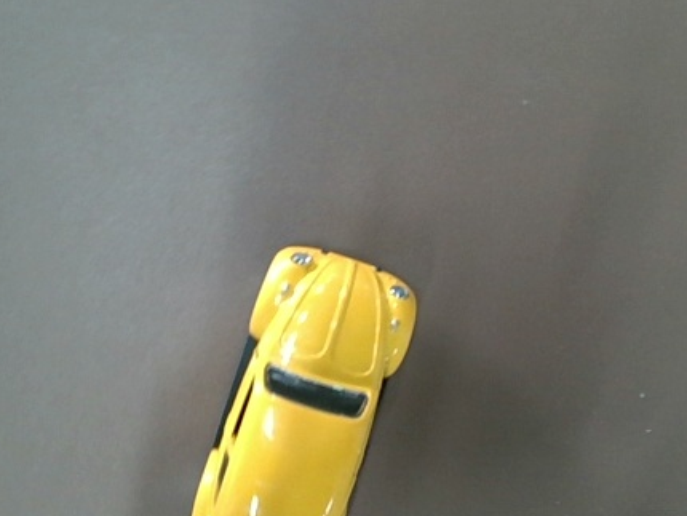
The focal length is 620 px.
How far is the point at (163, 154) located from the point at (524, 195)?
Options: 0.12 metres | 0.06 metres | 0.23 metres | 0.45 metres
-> 0.12 metres
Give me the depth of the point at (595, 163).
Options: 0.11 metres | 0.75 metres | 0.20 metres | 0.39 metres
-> 0.20 metres
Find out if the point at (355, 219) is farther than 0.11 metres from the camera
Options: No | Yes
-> Yes
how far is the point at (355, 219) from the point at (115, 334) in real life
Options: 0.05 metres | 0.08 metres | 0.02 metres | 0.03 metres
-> 0.08 metres
